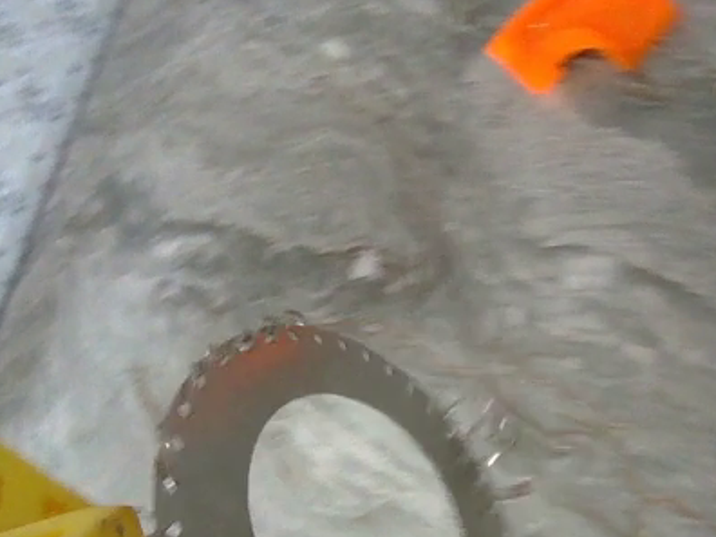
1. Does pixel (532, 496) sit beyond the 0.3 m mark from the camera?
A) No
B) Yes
A
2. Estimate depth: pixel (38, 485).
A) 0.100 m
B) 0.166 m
B
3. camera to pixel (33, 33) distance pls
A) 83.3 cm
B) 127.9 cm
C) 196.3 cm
A
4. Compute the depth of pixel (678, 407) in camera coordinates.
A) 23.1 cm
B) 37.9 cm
A
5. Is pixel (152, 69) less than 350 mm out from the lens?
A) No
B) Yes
A
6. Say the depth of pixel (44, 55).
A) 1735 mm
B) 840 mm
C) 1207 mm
B
